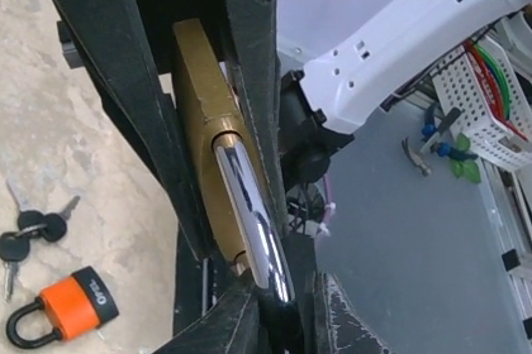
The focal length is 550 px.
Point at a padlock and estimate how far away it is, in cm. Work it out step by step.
Position in the image: (77, 306)
Opposite edges: (44, 289), (71, 339)
Apparent size = sqrt((71 - 44)^2 + (339 - 289)^2) = 57 px
Actual size ≈ 4.1 cm
Distance from the camera = focal length * actual size / apparent size = 550 * 4.1 / 57 = 39.6 cm
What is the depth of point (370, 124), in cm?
82.5
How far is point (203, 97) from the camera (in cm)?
14.6
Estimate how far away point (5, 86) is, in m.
0.48
